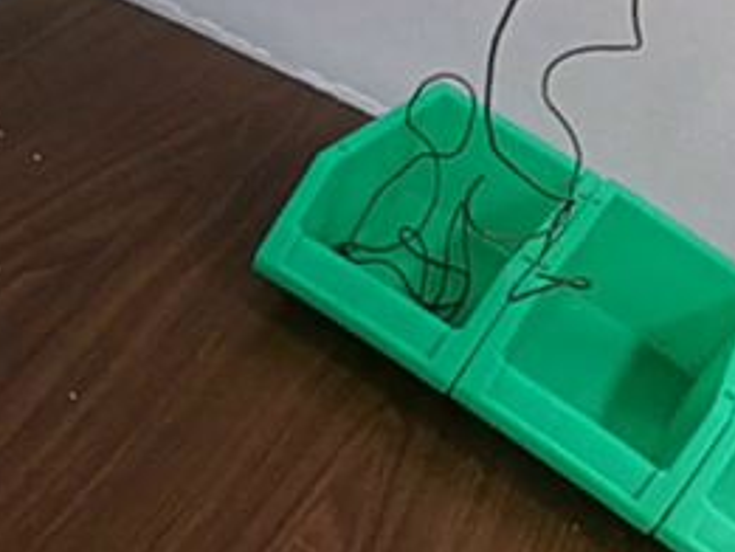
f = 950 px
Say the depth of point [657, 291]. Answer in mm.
559 mm

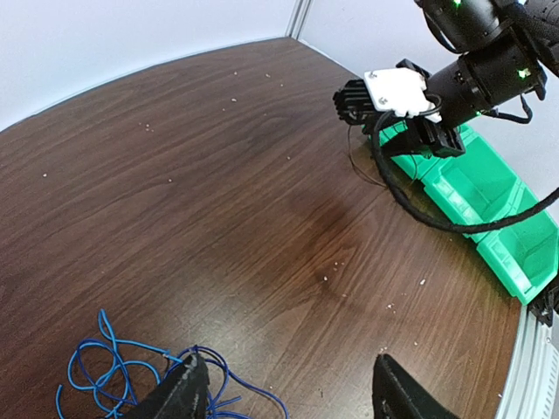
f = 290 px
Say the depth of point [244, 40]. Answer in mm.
552 mm

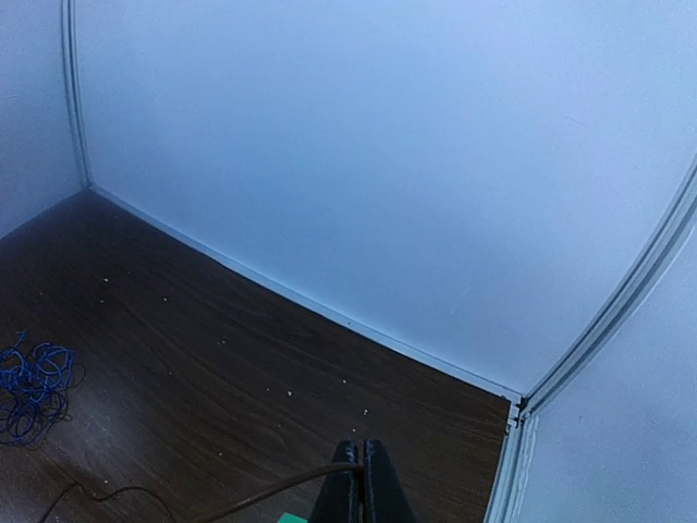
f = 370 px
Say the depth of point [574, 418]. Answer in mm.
415 mm

